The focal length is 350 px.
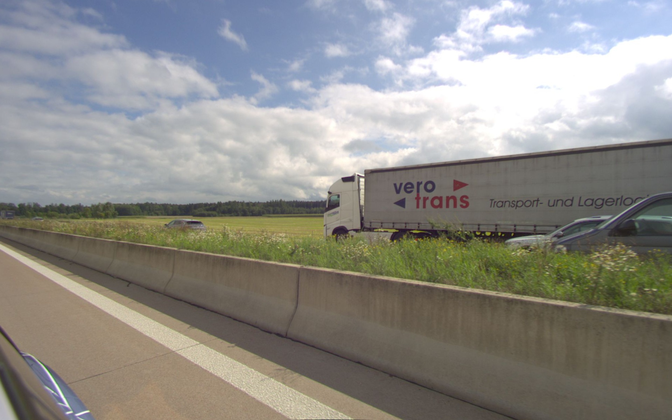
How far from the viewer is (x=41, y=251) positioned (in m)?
14.4

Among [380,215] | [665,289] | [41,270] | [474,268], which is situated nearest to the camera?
[665,289]

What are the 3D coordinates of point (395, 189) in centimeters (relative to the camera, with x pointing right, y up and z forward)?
(305, 90, 1650)

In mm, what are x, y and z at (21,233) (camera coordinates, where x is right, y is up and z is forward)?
(-17323, -1327, 19559)

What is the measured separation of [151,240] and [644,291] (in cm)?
853

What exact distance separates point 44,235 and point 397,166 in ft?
51.7

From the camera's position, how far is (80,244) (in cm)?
1107

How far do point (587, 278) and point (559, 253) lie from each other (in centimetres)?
71

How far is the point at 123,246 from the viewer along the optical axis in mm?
8433

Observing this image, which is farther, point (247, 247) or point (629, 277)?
point (247, 247)

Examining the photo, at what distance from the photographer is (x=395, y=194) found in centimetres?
1646

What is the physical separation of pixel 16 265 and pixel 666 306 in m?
14.6

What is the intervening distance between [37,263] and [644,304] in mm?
14547

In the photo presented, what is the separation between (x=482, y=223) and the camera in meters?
13.8

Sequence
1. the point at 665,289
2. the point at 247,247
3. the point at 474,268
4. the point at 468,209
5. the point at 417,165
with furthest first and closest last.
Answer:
the point at 417,165, the point at 468,209, the point at 247,247, the point at 474,268, the point at 665,289

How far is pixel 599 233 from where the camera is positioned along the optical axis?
3565 mm

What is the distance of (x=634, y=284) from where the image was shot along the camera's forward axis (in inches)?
107

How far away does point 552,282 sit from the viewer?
10.9 ft

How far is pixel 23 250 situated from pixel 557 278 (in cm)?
2005

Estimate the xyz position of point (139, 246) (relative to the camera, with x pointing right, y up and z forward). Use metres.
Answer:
(-4.24, -0.82, 7.76)

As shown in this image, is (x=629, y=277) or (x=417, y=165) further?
(x=417, y=165)

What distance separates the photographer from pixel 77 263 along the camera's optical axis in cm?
1050

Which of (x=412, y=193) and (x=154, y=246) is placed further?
(x=412, y=193)
